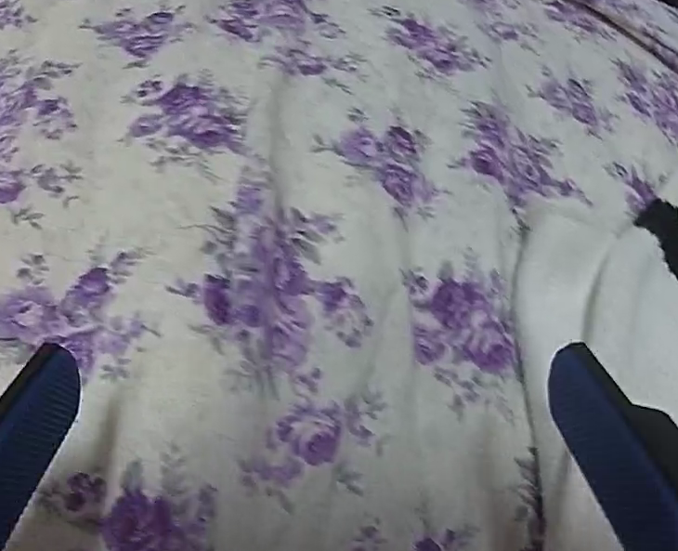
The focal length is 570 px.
Operator: the camera and the bedspread located at (135, 139) more than 400 millimeters apart?
Robot: no
Operator: Taking depth into account, what's the distance between the surface at (244, 539) and the surface at (347, 96)?
Robot: 191 millimeters
Operator: From this vantage point, how far off is the surface at (167, 493)?
Robot: 133 millimeters
